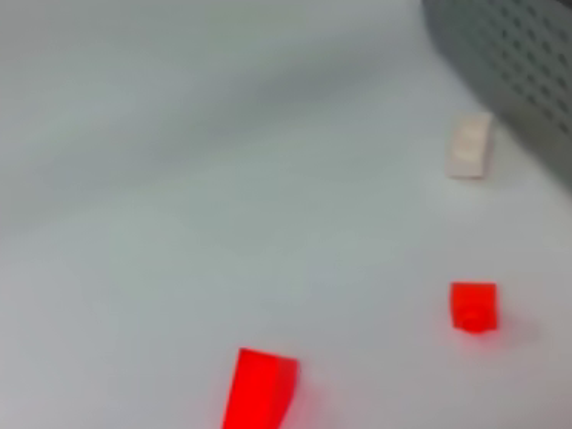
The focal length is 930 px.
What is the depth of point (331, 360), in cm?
34.8
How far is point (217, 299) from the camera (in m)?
0.386
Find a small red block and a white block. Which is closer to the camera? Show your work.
Small red block: pixel (472, 299), depth ≈ 33.4 cm
White block: pixel (469, 152), depth ≈ 39.5 cm
Depths: 33.4 < 39.5
Answer: small red block
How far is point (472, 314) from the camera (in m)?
0.333
